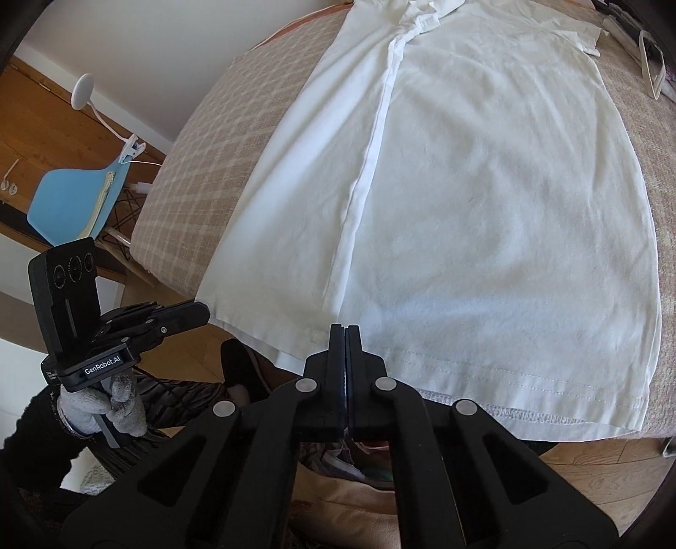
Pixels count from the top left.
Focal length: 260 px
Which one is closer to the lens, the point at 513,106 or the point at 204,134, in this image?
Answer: the point at 513,106
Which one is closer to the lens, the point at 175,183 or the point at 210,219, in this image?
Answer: the point at 210,219
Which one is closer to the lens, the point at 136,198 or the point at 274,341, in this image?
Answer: the point at 274,341
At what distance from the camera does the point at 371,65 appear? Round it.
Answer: about 19 centimeters
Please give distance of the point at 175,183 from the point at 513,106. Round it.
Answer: about 43 centimeters
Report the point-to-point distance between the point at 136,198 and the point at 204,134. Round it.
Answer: about 72 centimeters
